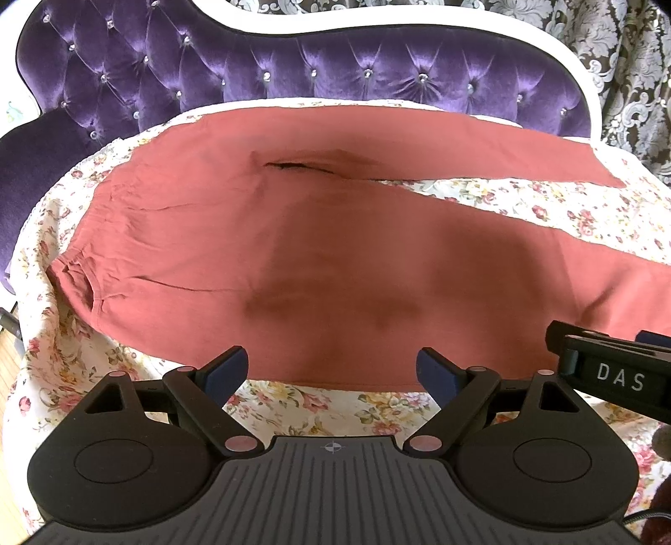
What's the camera depth reading for the floral sheet @ <558, 210>?
(a) 0.459 metres
(b) 0.310 metres
(c) 0.678 metres
=> b
the depth at the pants @ <319, 235>?
(a) 0.473 metres
(b) 0.798 metres
(c) 0.280 metres
(d) 0.166 metres
=> c
I'd like the distance from the camera to the spot at pixel <388, 331>.
(a) 0.237 metres
(b) 0.118 metres
=> a
need distance the pants @ <319, 235> to the spot at pixel <295, 240>
(a) 0.022 metres
(b) 0.045 metres
(c) 0.032 metres
(d) 0.065 metres
=> a
Need the closer of the spot at pixel <255, 178> and the spot at pixel <451, 351> to the camera.
(a) the spot at pixel <255, 178>
(b) the spot at pixel <451, 351>
=> b
How far does the camera sit from the spot at pixel <477, 413>?
(a) 0.192 metres
(b) 0.071 metres
(c) 0.117 metres
=> b
Need depth of the spot at pixel <593, 239> from the camera.
(a) 0.281 metres
(b) 0.157 metres
(c) 0.088 metres
=> a
